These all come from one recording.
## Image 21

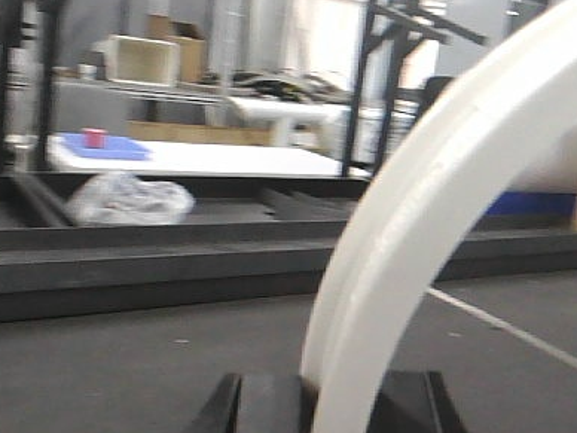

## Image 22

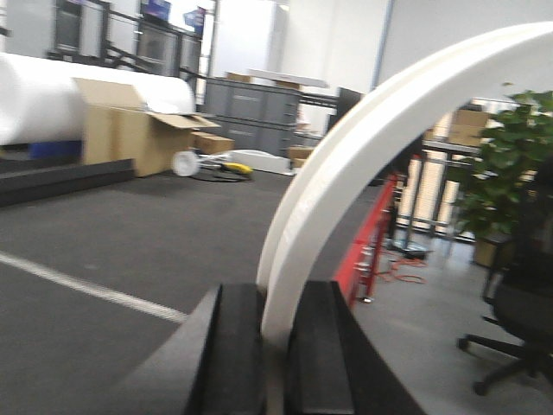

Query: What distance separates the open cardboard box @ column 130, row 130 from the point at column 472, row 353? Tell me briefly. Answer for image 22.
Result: Approximately 2.566 m.
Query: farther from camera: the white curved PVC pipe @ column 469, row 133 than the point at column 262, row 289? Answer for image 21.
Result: No
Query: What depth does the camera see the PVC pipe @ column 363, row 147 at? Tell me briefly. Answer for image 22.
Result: It's about 0.091 m away.
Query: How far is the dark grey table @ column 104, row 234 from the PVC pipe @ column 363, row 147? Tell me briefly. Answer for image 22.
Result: Just about 1.021 m.
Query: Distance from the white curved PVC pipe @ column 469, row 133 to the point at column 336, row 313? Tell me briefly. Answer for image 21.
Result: Somewhere around 0.036 m.
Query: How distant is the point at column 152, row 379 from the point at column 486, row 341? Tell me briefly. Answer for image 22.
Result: Best guess: 3.193 m.
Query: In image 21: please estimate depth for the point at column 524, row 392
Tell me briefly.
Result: Close to 0.926 m.
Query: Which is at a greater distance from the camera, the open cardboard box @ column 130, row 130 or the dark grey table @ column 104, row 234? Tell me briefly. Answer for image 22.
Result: The open cardboard box.
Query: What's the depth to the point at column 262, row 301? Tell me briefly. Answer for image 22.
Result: Approximately 0.108 m.
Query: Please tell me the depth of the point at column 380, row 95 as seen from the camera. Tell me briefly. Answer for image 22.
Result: 0.111 m.
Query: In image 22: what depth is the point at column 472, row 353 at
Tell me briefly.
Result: Maybe 2.806 m.
